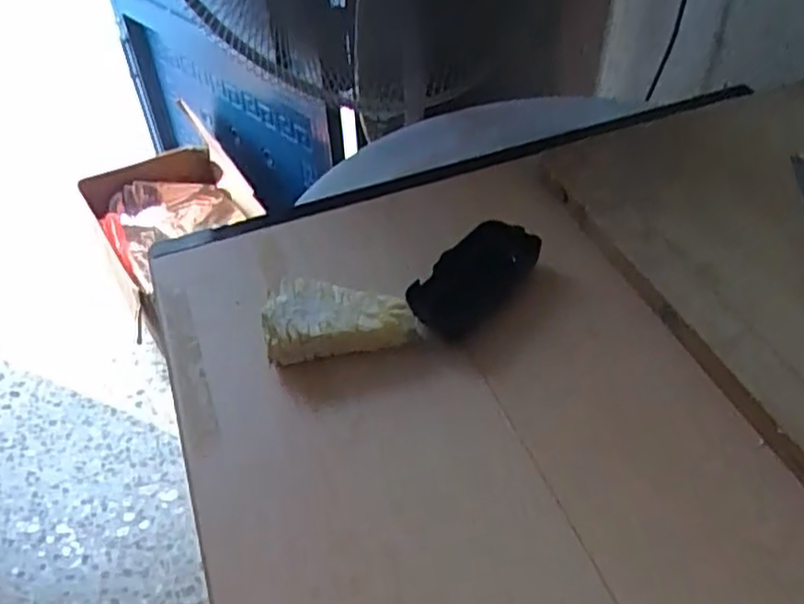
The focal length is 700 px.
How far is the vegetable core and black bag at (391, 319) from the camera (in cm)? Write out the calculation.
Edge pixels: (264, 339), (539, 258)
True span ≈ 20.1 cm
Span in pixels = √((539 - 264)² + (339 - 258)²) = 287 px
Depth = focal length · true span / span in pixels = 700 · 20.1 / 287 = 49.0 cm
